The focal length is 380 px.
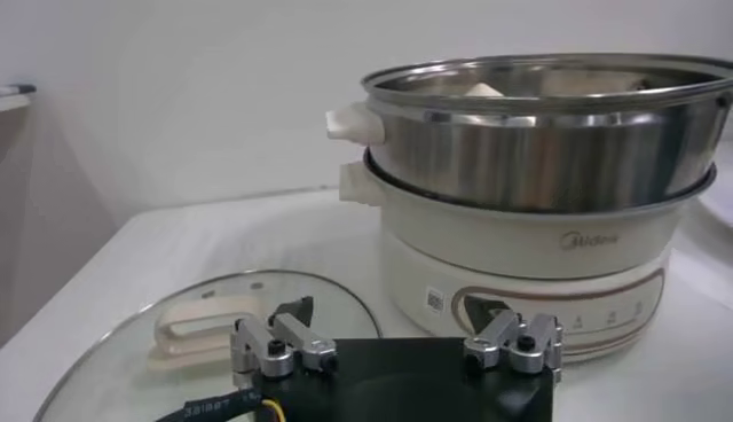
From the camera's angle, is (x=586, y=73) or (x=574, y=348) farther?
(x=586, y=73)

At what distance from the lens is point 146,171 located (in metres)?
0.640

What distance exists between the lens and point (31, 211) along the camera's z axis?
644 millimetres

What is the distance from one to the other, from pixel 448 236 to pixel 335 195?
40.3cm

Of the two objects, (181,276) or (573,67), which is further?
(181,276)

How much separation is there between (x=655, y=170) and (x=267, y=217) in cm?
51.2

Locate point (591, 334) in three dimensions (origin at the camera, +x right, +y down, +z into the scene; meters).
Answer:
(0.169, 0.091, 0.285)

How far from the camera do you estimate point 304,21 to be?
572 mm

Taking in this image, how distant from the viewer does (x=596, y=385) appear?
0.966 feet

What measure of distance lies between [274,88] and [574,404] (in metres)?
0.569

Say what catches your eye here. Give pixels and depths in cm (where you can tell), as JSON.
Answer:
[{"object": "steamer", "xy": [538, 149], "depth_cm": 22.4}, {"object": "round glass lid", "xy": [126, 357]}]

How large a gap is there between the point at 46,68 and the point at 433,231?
638 mm

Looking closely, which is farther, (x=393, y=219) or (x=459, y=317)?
(x=393, y=219)

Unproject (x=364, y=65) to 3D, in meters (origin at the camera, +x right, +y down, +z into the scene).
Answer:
(-0.009, -0.241, 0.611)

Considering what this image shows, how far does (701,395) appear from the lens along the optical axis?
0.926 ft

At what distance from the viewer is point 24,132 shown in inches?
23.21

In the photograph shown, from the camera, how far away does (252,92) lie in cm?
60.8

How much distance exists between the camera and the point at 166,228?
59.5 cm
